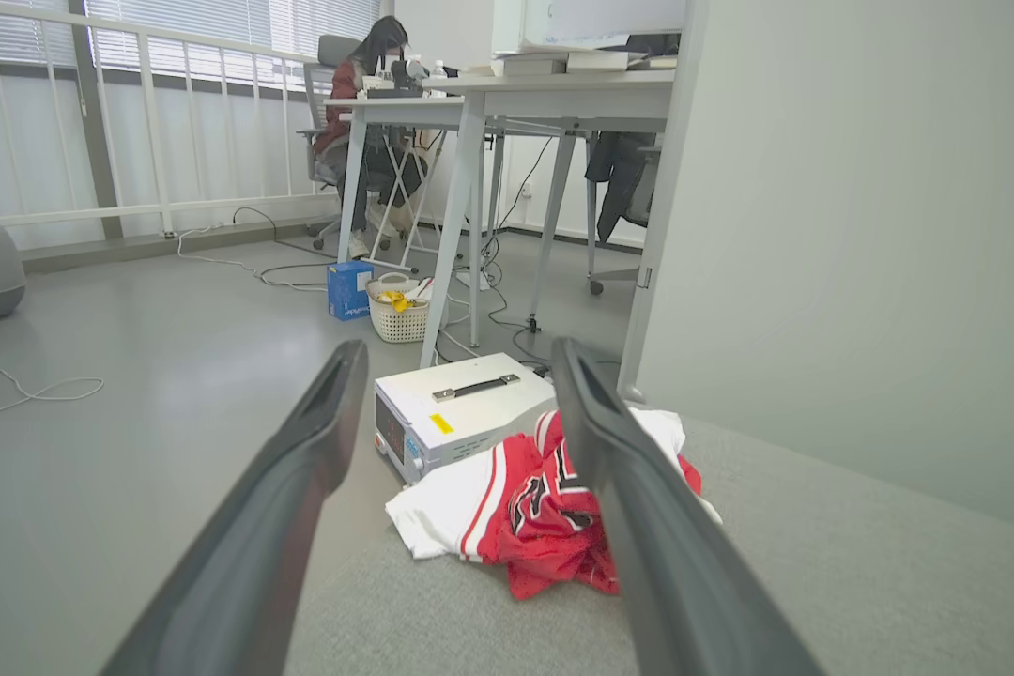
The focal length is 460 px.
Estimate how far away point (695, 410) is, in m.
0.68
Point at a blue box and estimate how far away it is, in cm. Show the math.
Location: (348, 275)
Opposite edges: (350, 261), (350, 319)
Apparent span = 319 - 261 = 58 px
True span ≈ 19.2 cm
Distance = focal length × true span / apparent span = 460 × 19.2 / 58 = 152.3 cm
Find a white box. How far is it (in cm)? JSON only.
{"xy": [436, 428], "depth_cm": 73.0}
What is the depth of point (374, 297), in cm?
138.8
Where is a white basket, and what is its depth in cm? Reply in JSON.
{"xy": [398, 325], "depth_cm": 132.1}
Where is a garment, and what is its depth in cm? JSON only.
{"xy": [502, 508], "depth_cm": 31.2}
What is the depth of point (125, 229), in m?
2.15
